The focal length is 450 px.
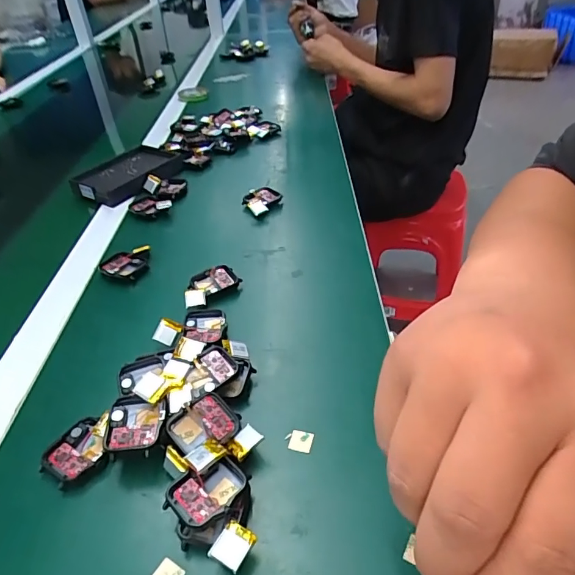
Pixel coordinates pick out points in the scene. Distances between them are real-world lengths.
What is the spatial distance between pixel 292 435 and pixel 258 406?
0.120 ft

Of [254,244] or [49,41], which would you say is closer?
[254,244]

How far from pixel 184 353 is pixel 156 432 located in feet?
0.249

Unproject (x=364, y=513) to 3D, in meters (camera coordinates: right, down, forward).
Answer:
(0.047, 0.140, 0.278)

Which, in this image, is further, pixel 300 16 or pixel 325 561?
pixel 300 16

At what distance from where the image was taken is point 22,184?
1.484m

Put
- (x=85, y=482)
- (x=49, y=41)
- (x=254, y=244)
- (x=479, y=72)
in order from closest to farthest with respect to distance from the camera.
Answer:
(x=85, y=482)
(x=254, y=244)
(x=479, y=72)
(x=49, y=41)

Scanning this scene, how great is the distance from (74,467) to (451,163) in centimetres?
99.8

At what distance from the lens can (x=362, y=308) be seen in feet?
1.379

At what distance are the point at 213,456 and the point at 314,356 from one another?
0.447 feet

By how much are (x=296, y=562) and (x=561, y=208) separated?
0.266 metres

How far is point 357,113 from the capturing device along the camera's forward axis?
1043 mm

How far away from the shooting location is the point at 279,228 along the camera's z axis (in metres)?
0.534

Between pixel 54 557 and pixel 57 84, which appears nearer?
pixel 54 557

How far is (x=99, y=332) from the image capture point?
16.08 inches

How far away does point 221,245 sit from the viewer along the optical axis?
0.512m

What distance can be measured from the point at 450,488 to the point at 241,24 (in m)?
2.252

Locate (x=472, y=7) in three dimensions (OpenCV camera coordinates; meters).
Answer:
(0.329, -0.500, 0.802)

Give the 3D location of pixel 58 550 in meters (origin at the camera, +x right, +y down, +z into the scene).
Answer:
(-0.138, 0.159, 0.271)

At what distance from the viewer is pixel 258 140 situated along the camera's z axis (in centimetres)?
76.7

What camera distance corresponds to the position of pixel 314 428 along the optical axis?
32.8 centimetres

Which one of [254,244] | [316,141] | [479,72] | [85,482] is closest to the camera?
[85,482]

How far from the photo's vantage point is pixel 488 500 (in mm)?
130
